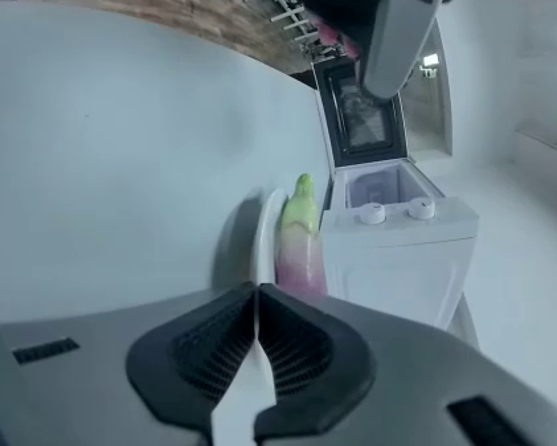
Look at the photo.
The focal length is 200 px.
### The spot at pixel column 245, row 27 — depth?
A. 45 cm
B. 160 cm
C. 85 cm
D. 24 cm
B

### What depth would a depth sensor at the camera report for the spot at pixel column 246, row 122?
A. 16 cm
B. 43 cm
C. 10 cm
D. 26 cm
A

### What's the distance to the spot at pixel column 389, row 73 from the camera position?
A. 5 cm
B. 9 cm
B

